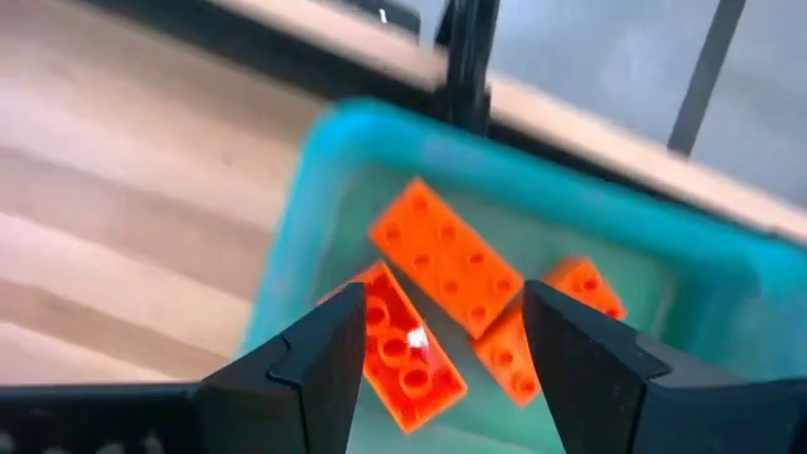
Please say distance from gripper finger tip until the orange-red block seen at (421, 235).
Roughly 6.3 centimetres.
